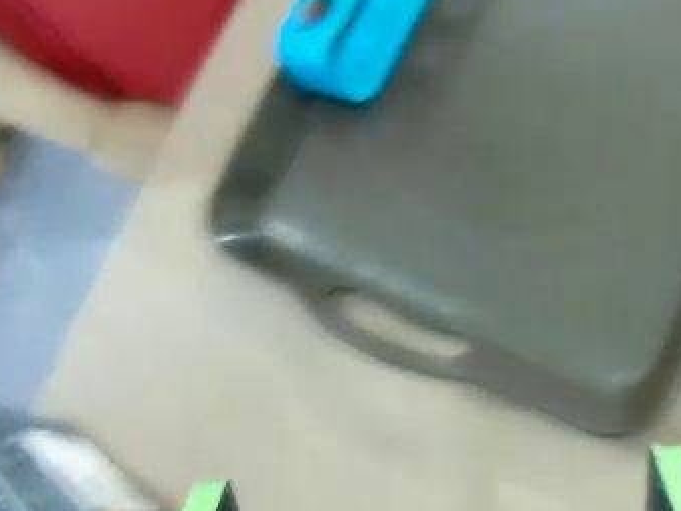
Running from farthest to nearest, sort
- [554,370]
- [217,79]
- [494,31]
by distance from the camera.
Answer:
[217,79]
[494,31]
[554,370]

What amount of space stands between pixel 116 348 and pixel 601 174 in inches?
12.92

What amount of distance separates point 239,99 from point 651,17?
0.891ft

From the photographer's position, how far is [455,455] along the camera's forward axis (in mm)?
353

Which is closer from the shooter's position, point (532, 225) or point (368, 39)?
point (532, 225)

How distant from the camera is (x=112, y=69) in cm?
57.3

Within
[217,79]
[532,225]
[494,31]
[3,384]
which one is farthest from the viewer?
[3,384]

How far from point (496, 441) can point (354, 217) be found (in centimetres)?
14.9

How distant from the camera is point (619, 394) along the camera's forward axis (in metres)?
0.32

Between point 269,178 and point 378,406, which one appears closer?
point 378,406

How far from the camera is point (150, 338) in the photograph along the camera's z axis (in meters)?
0.47

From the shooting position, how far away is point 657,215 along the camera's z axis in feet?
1.10

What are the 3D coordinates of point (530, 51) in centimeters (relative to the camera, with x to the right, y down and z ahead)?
(10.6, -11.5, 39.2)

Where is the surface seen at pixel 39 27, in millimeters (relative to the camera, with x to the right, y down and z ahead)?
(-234, -177, 519)

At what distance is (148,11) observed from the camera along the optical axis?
0.55 m

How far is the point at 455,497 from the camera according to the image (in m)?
0.35

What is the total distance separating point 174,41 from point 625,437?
466 mm

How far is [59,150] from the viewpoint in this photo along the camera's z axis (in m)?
2.10

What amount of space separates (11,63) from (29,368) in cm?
151.2

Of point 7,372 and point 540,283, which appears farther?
point 7,372

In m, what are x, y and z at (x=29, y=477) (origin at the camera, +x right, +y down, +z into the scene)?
(-0.165, 0.115, 0.351)

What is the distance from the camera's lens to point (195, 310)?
0.46 m

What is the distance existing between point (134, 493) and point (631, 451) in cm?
28.9
